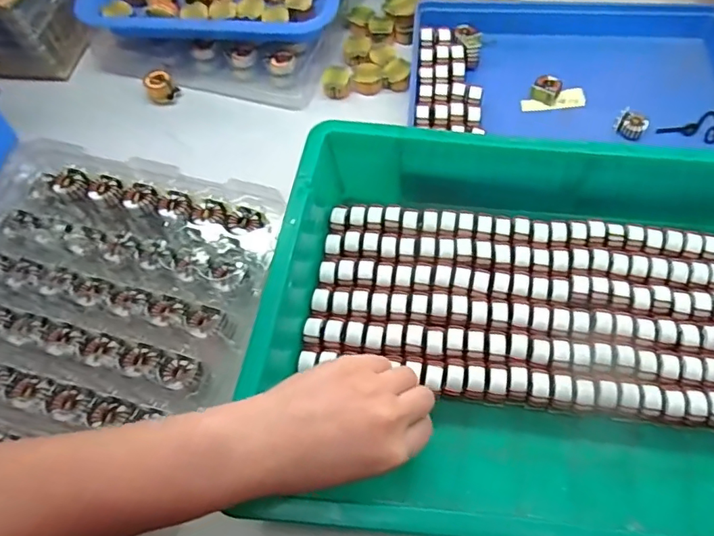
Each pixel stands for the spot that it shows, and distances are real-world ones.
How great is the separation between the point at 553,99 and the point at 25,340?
1.637ft

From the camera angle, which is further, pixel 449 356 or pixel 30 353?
pixel 30 353

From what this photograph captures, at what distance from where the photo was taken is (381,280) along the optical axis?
399 millimetres

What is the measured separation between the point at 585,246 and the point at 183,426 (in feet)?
1.03

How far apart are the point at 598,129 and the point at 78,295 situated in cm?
47.6

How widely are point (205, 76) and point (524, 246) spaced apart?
391mm

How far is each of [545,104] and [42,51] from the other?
52.7 centimetres

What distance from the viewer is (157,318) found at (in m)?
0.40

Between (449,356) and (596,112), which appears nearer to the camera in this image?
(449,356)

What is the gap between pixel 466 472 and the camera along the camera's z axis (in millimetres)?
341

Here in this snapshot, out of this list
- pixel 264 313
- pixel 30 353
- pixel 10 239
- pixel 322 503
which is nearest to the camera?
pixel 322 503

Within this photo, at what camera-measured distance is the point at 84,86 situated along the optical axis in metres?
0.61

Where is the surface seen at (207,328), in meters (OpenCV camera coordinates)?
(-0.108, 0.046, 0.395)

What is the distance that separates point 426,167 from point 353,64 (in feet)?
0.61

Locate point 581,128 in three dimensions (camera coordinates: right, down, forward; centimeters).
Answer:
(22.0, -13.5, 48.7)

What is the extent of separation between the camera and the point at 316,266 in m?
0.41

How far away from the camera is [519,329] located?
365 millimetres

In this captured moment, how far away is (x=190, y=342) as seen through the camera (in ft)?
1.26

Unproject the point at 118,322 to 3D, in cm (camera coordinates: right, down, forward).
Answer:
(-17.4, 4.2, 40.1)

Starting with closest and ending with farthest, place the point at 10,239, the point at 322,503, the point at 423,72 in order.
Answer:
1. the point at 322,503
2. the point at 10,239
3. the point at 423,72

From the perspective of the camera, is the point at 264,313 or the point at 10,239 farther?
the point at 10,239

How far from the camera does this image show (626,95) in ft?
1.64

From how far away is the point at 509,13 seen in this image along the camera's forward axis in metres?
0.57
